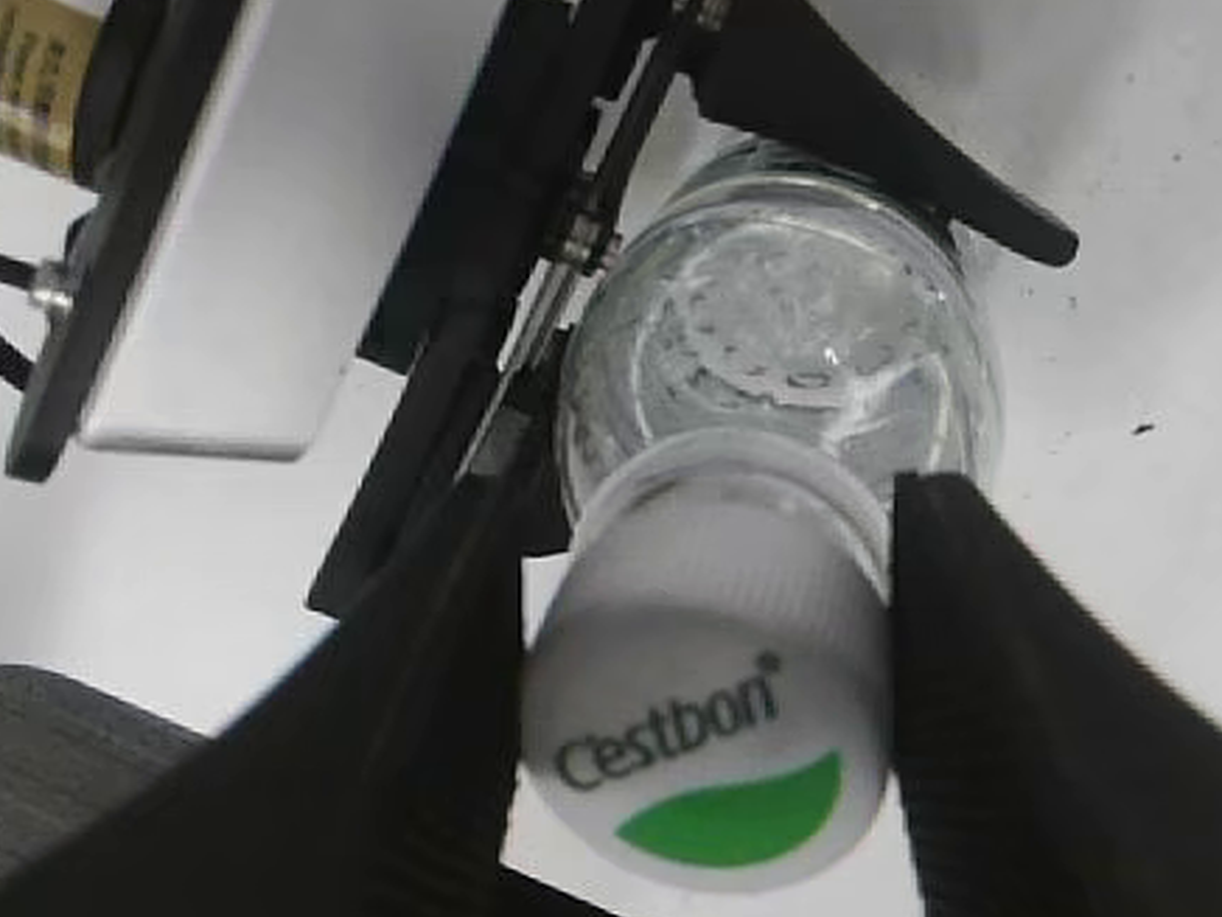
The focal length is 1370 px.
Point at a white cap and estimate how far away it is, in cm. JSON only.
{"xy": [704, 708], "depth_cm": 10.5}
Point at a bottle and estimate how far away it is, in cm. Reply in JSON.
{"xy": [780, 354], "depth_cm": 17.0}
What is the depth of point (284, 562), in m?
0.341
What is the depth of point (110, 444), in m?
0.139
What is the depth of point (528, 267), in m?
0.199
